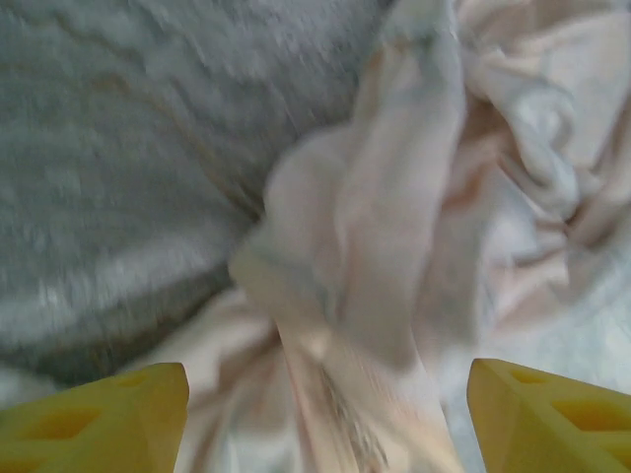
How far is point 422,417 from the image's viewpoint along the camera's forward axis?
0.371ft

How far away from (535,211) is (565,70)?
5.9 cm

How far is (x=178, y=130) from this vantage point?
0.133 metres

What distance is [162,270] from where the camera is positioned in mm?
136

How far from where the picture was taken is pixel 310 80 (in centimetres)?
14.9

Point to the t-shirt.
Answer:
(375, 246)

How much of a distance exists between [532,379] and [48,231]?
0.460 feet

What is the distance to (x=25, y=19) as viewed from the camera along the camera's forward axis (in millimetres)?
113

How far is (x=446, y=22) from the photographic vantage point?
13.4 centimetres

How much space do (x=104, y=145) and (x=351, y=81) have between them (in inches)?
3.71

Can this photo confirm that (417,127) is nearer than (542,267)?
Yes

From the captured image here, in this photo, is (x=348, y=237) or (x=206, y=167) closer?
(x=348, y=237)

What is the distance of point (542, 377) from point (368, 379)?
4.8 centimetres

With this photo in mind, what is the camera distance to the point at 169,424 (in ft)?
0.277

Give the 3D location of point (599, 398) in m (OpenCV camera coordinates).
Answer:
(0.051, 0.029, 0.069)

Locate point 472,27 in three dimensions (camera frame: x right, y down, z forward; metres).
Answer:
(0.068, -0.094, 0.171)

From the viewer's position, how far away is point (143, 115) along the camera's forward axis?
12.8 centimetres
